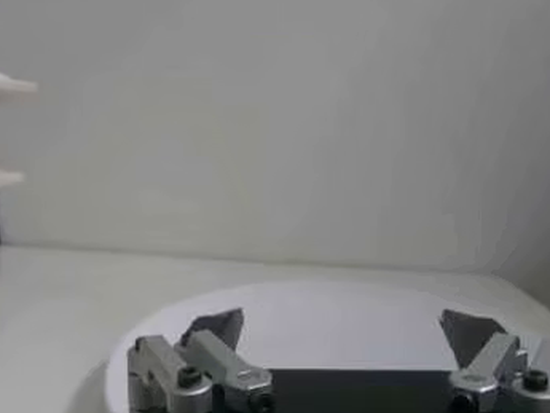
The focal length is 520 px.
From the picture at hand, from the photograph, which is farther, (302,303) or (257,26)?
(257,26)

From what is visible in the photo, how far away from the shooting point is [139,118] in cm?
66.1

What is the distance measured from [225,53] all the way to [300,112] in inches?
4.61

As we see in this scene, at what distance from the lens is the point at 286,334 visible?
458 mm

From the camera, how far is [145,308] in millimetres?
512

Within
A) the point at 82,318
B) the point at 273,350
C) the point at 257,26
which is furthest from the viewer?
the point at 257,26

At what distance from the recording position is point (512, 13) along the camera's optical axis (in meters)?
0.643

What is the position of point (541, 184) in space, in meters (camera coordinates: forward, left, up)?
(0.696, -0.371, 0.031)

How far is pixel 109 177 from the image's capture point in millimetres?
680

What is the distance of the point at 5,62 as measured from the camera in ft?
2.089

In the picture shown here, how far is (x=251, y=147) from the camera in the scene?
0.674 meters

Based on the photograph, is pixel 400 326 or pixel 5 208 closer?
pixel 400 326

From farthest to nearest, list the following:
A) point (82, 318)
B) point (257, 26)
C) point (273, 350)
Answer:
1. point (257, 26)
2. point (82, 318)
3. point (273, 350)

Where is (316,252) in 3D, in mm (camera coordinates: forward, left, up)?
(710, -58, -63)

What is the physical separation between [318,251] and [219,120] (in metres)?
0.217

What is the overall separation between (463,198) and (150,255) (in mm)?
426

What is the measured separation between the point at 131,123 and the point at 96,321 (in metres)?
0.278

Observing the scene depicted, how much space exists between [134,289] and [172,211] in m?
0.154

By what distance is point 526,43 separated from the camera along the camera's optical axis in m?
0.653

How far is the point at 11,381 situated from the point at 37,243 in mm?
367

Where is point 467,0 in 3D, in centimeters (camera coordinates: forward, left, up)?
(63.8, -24.6, 26.2)

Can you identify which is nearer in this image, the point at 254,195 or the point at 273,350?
the point at 273,350

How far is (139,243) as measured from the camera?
0.703 meters
